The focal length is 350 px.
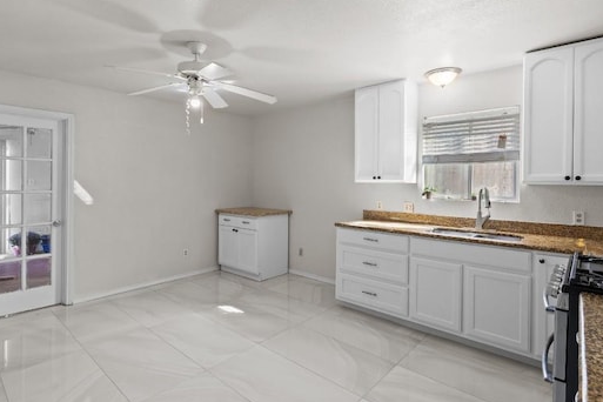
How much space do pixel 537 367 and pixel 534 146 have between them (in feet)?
5.39

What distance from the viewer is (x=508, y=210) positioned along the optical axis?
3175mm

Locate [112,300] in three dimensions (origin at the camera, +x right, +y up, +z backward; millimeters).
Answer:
(-2085, -1089, -3936)

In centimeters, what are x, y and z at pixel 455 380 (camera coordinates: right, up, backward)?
(105, -121, -242)

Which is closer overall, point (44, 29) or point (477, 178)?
point (44, 29)

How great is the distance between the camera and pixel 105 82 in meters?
3.64

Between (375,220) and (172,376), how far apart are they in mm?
2547

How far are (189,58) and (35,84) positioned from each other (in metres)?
1.76

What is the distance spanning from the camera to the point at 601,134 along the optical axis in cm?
243

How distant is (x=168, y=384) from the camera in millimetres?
2350

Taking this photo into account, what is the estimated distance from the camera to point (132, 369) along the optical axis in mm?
2533

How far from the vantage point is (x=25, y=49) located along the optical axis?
2737mm

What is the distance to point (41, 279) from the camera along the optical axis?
146 inches

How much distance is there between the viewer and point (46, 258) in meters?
3.72

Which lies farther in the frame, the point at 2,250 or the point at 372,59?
the point at 2,250

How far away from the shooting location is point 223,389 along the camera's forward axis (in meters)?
2.31

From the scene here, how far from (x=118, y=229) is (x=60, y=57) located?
6.48 feet

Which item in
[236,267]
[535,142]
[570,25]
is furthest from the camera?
[236,267]

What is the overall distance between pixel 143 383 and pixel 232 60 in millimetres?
2505

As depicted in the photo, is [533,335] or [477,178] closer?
[533,335]

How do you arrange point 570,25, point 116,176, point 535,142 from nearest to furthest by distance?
1. point 570,25
2. point 535,142
3. point 116,176

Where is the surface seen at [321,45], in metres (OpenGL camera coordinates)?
(0.15, 1.18, -2.60)

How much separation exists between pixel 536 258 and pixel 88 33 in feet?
11.6
